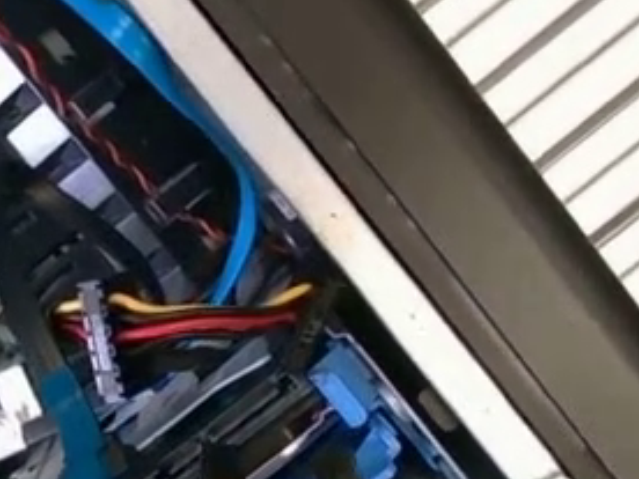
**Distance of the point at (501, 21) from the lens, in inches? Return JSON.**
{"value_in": 14.9}

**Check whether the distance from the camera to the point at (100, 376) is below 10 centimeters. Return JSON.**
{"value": false}

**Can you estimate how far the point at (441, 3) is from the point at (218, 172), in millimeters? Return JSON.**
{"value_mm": 158}

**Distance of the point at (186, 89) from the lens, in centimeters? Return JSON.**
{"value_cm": 20.6}

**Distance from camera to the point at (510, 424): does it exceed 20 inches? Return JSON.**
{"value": false}

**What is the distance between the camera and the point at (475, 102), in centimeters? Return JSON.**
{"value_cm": 20.6}

